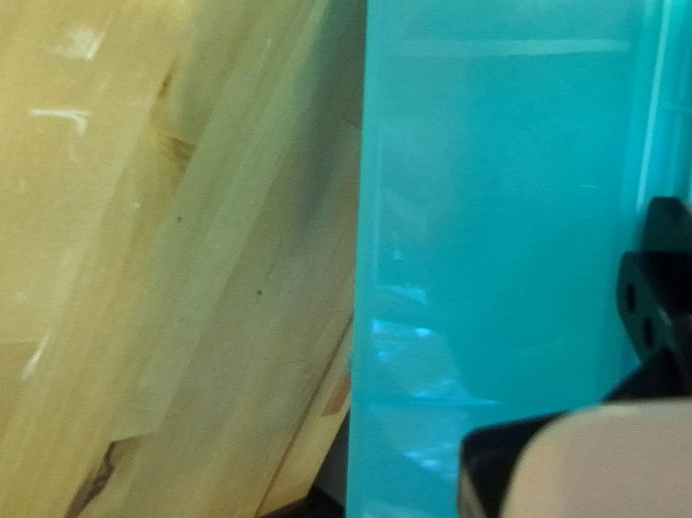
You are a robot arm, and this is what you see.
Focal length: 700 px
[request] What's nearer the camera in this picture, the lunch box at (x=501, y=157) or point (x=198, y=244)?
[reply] lunch box at (x=501, y=157)
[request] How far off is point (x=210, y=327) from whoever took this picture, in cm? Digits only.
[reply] 34.4
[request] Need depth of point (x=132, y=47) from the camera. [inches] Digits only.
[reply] 9.3
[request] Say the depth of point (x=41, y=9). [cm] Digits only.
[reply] 20.6
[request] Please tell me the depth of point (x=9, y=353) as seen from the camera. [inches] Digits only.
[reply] 10.1
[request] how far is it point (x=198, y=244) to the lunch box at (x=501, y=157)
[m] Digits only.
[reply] 0.176
